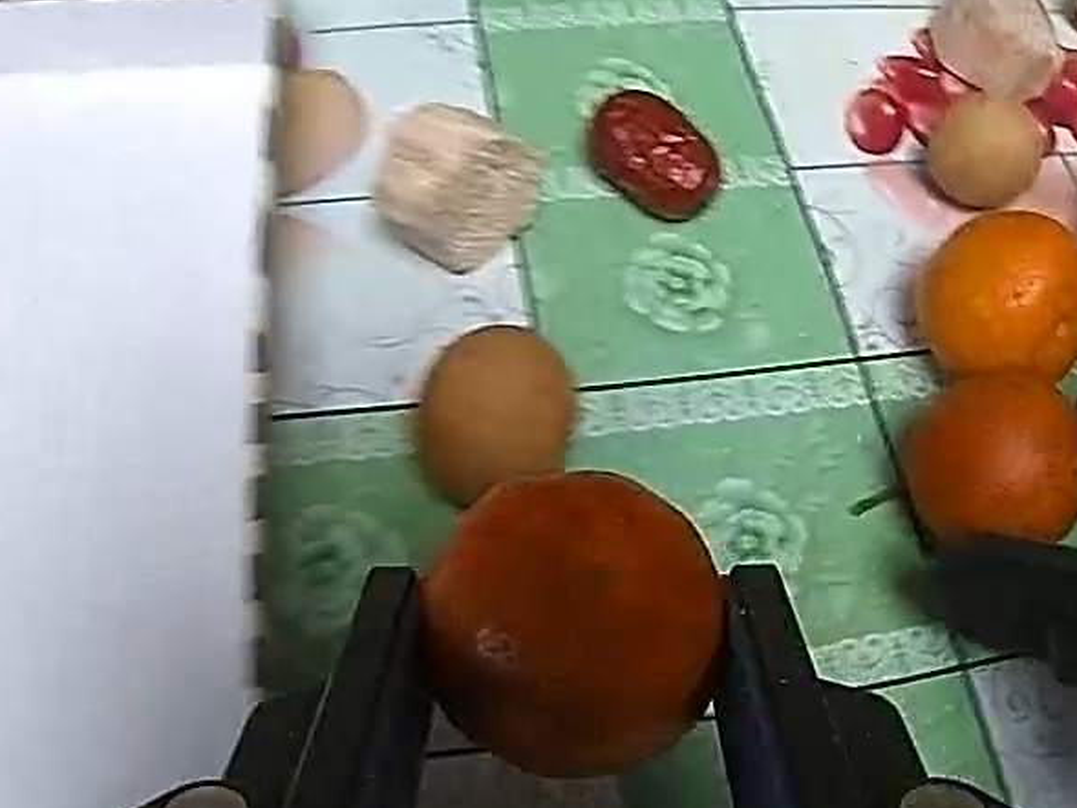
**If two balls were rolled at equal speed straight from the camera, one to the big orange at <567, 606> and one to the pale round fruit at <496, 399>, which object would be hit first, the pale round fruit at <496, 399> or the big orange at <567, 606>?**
The big orange

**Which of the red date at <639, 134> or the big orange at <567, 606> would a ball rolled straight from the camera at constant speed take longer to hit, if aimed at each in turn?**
The red date

